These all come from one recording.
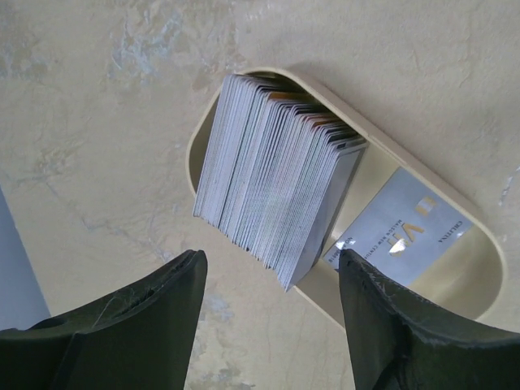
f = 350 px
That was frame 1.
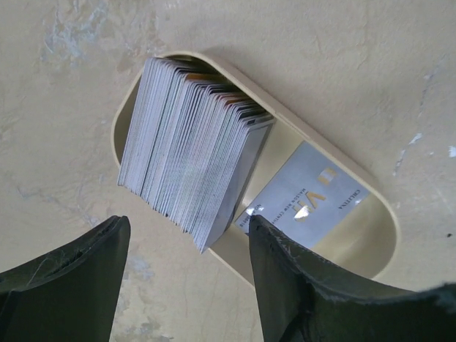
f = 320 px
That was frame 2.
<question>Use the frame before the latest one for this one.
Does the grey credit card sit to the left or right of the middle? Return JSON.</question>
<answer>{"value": "right"}</answer>
